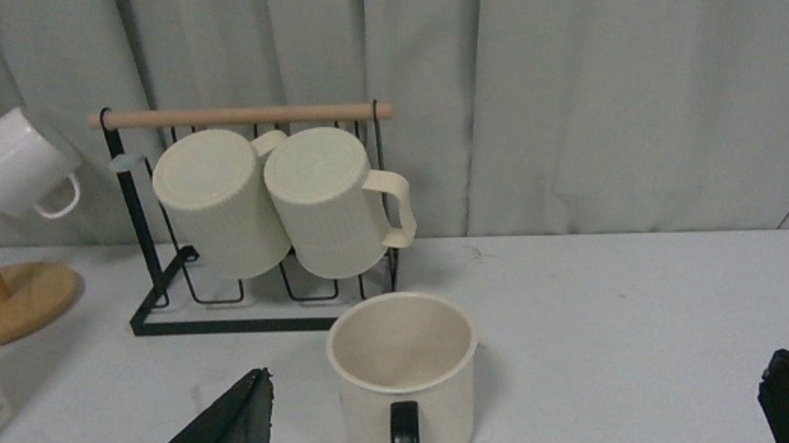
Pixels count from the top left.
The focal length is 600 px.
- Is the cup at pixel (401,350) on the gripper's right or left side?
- Left
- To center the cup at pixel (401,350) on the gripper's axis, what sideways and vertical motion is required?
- 1.6 in left; 8.7 in down
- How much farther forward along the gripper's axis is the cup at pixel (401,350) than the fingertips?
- 10.4 in
